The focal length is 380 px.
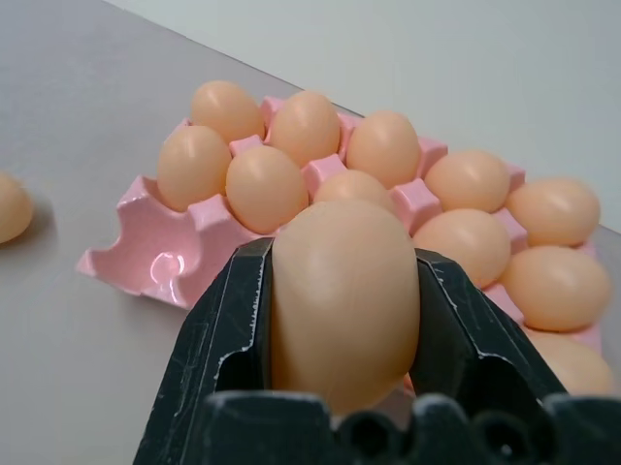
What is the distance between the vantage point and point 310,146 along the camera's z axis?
20.7 centimetres

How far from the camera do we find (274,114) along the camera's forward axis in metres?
0.226

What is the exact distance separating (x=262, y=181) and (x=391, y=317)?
0.118 m

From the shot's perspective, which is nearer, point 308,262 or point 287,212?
point 308,262

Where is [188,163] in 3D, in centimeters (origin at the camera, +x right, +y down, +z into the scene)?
(-5.7, -3.3, 18.7)

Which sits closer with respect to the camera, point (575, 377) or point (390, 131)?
point (575, 377)

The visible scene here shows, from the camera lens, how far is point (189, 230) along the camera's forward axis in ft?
0.618

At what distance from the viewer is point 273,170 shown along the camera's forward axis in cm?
18.1

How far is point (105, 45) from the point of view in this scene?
1.019ft

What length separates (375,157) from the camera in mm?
201

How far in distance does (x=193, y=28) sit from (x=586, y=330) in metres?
0.355

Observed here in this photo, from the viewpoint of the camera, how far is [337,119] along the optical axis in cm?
21.5

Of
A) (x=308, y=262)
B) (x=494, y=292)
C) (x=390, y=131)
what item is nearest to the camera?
(x=308, y=262)

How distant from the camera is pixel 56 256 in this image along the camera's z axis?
20.1 cm

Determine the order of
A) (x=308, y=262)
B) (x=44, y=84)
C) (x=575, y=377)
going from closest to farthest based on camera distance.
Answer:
(x=308, y=262)
(x=575, y=377)
(x=44, y=84)

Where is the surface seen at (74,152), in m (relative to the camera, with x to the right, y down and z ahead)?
(-0.147, -0.050, 0.243)

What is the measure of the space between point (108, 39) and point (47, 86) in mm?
72

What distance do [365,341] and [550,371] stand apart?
31mm

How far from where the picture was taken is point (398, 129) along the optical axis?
8.04 inches

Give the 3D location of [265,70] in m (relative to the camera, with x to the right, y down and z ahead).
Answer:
(-0.032, -0.129, 0.309)

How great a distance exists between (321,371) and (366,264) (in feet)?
0.073

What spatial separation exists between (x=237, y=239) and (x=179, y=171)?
4.4cm

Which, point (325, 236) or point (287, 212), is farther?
point (287, 212)
